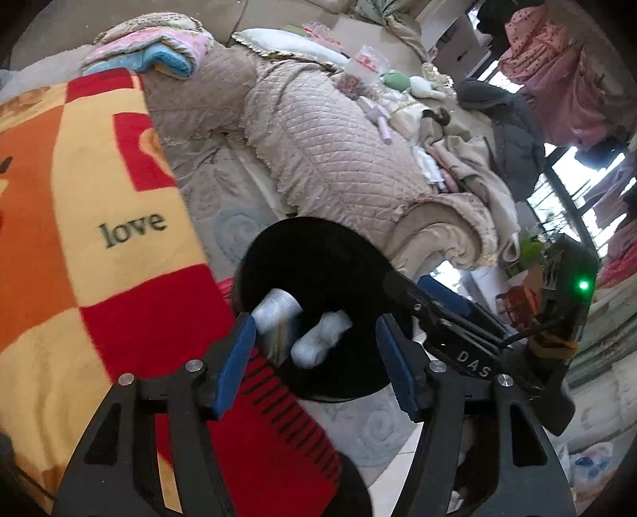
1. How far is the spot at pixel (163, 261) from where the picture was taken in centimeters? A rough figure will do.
16 cm
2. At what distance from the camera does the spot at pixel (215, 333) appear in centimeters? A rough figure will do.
15 cm
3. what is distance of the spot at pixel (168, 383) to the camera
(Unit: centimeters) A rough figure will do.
7 cm
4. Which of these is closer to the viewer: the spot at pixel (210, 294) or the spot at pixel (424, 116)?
the spot at pixel (210, 294)
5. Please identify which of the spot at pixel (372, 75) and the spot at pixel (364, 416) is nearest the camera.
the spot at pixel (364, 416)
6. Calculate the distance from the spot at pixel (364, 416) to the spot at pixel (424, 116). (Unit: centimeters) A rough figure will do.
118 cm
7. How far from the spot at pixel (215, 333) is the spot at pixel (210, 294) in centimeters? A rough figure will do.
3 cm
